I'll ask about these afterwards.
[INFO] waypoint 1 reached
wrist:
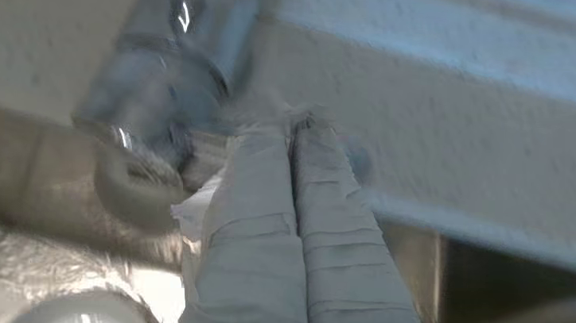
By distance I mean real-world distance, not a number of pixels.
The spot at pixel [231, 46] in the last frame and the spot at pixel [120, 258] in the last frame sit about 30 cm from each other.
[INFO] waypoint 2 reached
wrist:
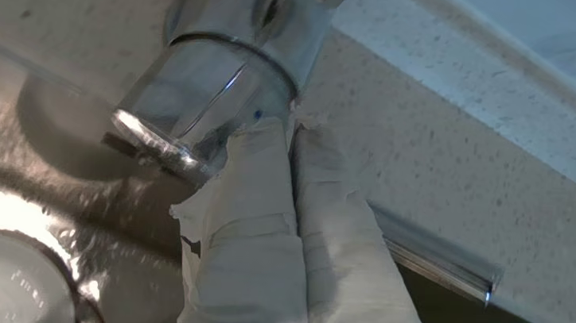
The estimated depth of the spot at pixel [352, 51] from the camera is 30 cm.
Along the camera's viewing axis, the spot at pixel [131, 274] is 42 cm out.
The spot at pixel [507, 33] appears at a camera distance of 28 cm.
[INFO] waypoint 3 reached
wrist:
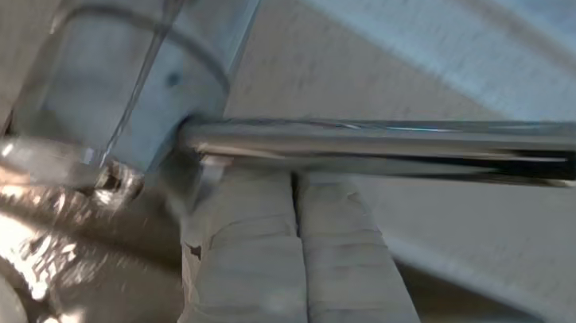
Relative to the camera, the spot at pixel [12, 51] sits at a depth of 19 cm.
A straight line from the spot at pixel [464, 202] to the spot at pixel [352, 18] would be 11 cm long.
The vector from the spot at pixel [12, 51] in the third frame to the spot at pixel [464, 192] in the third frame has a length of 23 cm.
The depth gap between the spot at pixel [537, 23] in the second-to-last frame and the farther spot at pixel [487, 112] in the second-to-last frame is 5 cm.
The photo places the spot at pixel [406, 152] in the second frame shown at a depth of 30 cm.
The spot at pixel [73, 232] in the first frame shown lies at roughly 44 cm from the camera.
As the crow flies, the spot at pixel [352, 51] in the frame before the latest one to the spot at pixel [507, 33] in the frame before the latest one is 8 cm.
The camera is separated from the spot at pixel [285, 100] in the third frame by 24 cm.
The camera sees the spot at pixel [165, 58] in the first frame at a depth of 19 cm.
